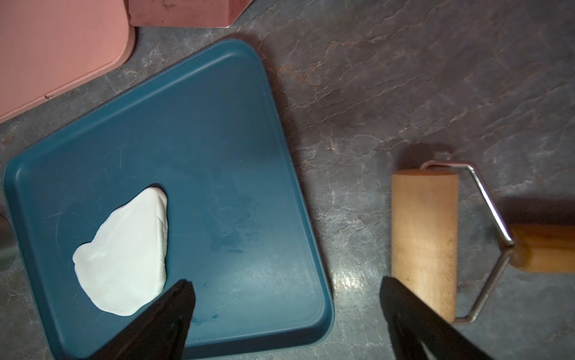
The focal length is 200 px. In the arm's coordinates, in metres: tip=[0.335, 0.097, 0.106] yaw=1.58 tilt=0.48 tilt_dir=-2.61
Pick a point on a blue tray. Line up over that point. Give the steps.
Blue tray: at (188, 134)
Going straight down, the gripper lands at: (309, 233)
Offset right in the picture ≈ -0.125 m
Offset up in the picture ≈ 0.084 m
Picture right, in the arm's axes = (cos(yaw), sin(yaw)) = (cos(1.58), sin(1.58)) = (-0.009, 1.000)
Picture up, in the arm's axes = (-sin(yaw), cos(yaw)) = (-1.000, -0.009)
Move = offset right * picture right + offset up * picture up = -0.125 * (-0.009, 1.000) + 0.084 * (-1.000, -0.009) = (-0.083, -0.126) m
Target = tip + move = (0.335, 0.097) + (-0.083, -0.126) = (0.252, -0.029) m
Distance to move = sqrt((-0.083)^2 + (-0.126)^2) = 0.151 m
Lined up to begin with (within 0.02 m)? 0.151 >= 0.02, so no
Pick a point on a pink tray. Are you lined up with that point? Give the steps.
Pink tray: at (64, 40)
Going straight down, the gripper lands at: (309, 233)
Offset right in the picture ≈ -0.294 m
Offset up in the picture ≈ 0.190 m
Picture right, in the arm's axes = (cos(yaw), sin(yaw)) = (cos(1.58), sin(1.58)) = (-0.009, 1.000)
Picture up, in the arm's axes = (-sin(yaw), cos(yaw)) = (-1.000, -0.009)
Move = offset right * picture right + offset up * picture up = -0.294 * (-0.009, 1.000) + 0.190 * (-1.000, -0.009) = (-0.187, -0.296) m
Target = tip + move = (0.335, 0.097) + (-0.187, -0.296) = (0.148, -0.199) m
Distance to move = sqrt((-0.187)^2 + (-0.296)^2) = 0.350 m
Lined up (within 0.02 m)? 0.350 >= 0.02, so no
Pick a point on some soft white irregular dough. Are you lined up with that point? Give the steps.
Soft white irregular dough: at (120, 263)
Going straight down, the gripper lands at: (309, 233)
Offset right in the picture ≈ -0.213 m
Offset up in the picture ≈ -0.050 m
Picture right, in the arm's axes = (cos(yaw), sin(yaw)) = (cos(1.58), sin(1.58)) = (-0.009, 1.000)
Picture up, in the arm's axes = (-sin(yaw), cos(yaw)) = (-1.000, -0.009)
Move = offset right * picture right + offset up * picture up = -0.213 * (-0.009, 1.000) + (-0.050) * (-1.000, -0.009) = (0.052, -0.213) m
Target = tip + move = (0.335, 0.097) + (0.052, -0.213) = (0.387, -0.116) m
Distance to move = sqrt(0.052^2 + (-0.213)^2) = 0.219 m
Lined up (within 0.02 m)? 0.219 >= 0.02, so no
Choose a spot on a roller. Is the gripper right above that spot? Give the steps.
Roller: at (418, 250)
Going straight down, the gripper lands at: (309, 233)
Offset right in the picture ≈ 0.076 m
Offset up in the picture ≈ 0.003 m
Picture right, in the arm's axes = (cos(yaw), sin(yaw)) = (cos(1.58), sin(1.58)) = (-0.009, 1.000)
Picture up, in the arm's axes = (-sin(yaw), cos(yaw)) = (-1.000, -0.009)
Move = offset right * picture right + offset up * picture up = 0.076 * (-0.009, 1.000) + 0.003 * (-1.000, -0.009) = (-0.004, 0.076) m
Target = tip + move = (0.335, 0.097) + (-0.004, 0.076) = (0.331, 0.173) m
Distance to move = sqrt((-0.004)^2 + 0.076^2) = 0.076 m
Lined up (within 0.02 m)? 0.076 >= 0.02, so no
